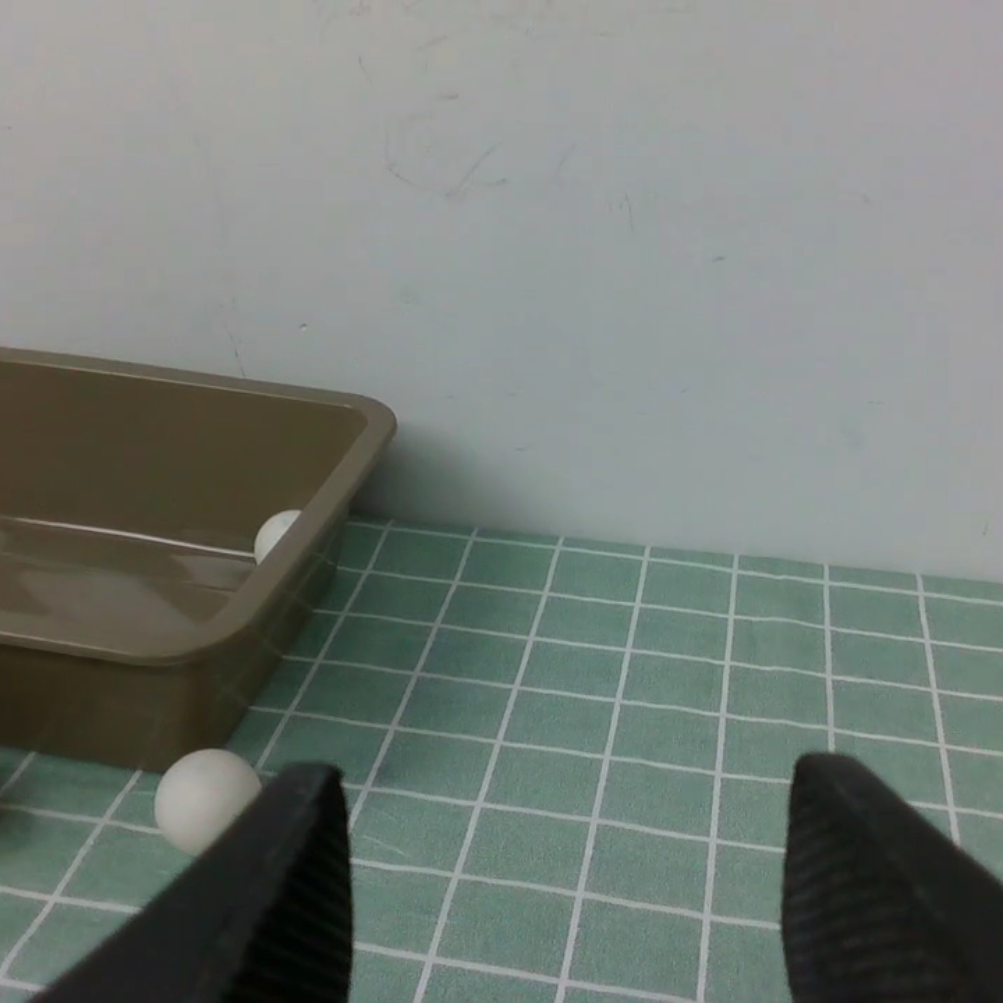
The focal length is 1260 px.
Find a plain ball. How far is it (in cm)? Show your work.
Location: (208, 789)
Edge pixels: (163, 834), (239, 758)
Size in pixels = sqrt((239 - 163)^2 + (834 - 758)^2) = 107 px
Physical size ≈ 3.9 cm
Distance from the camera = focal length * physical size / size in pixels = 1260 * 3.9 / 107 = 45.9 cm
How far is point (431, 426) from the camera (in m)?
0.68
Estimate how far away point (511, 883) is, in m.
0.48
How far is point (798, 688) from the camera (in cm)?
59.0
